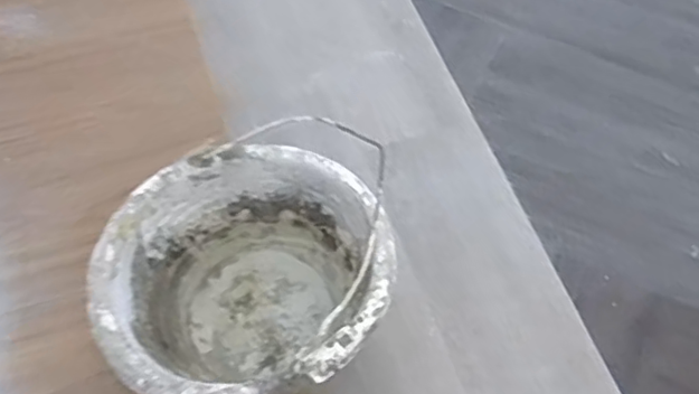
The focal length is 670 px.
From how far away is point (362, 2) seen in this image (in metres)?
0.985

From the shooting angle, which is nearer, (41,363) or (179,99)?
(41,363)

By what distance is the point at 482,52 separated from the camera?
934mm

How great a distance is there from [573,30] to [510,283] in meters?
0.421

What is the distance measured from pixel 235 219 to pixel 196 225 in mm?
42

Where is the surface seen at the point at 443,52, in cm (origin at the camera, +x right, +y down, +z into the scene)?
(13.0, -20.0, 93.0)

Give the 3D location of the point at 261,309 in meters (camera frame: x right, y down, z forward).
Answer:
(-0.095, 0.121, 0.716)

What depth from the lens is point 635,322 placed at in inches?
28.82

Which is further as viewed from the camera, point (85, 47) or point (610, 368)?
point (85, 47)

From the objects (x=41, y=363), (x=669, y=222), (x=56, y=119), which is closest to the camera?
(x=41, y=363)

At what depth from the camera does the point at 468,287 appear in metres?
0.748

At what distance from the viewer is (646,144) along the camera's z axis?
0.857 metres

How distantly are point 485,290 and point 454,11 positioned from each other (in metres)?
0.434

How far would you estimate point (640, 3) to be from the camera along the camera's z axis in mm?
993

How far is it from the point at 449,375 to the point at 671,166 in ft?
1.325

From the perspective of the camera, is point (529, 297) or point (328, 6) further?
point (328, 6)

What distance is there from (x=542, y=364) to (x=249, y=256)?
0.338 metres

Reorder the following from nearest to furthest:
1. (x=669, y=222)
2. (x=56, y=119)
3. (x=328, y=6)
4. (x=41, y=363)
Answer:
1. (x=41, y=363)
2. (x=669, y=222)
3. (x=56, y=119)
4. (x=328, y=6)

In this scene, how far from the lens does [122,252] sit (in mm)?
605

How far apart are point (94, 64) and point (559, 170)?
64.0cm

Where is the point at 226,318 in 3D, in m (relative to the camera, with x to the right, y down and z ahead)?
(-0.131, 0.129, 0.710)

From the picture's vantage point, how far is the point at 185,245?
2.241 feet

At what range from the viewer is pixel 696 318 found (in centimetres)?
73.4
